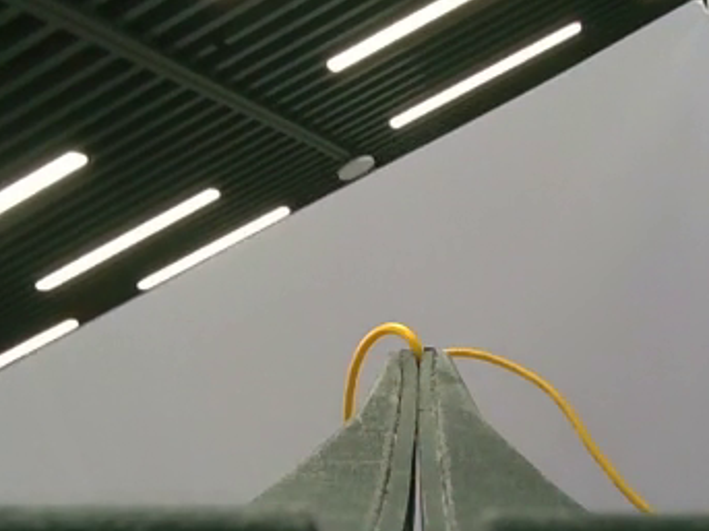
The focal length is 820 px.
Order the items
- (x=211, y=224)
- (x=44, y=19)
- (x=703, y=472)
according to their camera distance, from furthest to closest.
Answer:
(x=211, y=224) → (x=44, y=19) → (x=703, y=472)

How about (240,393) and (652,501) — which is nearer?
(652,501)

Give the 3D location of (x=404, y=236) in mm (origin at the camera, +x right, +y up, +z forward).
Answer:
(51, 29, 817)

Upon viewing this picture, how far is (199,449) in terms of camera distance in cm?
88.7

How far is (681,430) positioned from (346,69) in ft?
8.552

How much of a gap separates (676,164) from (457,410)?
0.702 m

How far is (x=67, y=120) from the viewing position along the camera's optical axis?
9.140 ft

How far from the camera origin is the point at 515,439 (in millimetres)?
785

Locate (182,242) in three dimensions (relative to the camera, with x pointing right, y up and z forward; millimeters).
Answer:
(-821, 110, 4013)

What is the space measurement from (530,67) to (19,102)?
222.8cm

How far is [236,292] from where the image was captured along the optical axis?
0.871m

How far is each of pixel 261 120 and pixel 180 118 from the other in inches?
13.20

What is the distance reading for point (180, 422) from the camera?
0.892 m

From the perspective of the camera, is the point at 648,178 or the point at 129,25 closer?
the point at 648,178

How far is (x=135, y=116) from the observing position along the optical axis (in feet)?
9.520

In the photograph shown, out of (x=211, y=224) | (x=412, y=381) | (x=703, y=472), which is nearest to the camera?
(x=412, y=381)

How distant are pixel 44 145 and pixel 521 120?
2.429 metres

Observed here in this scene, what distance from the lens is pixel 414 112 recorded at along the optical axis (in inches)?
146.41

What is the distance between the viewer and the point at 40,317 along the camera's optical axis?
403.4cm

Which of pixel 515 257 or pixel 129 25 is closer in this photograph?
pixel 515 257

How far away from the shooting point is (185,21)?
254.7cm

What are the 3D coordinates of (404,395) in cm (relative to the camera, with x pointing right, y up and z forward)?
(0.7, -1.9, 11.6)

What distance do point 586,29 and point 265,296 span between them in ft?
10.593
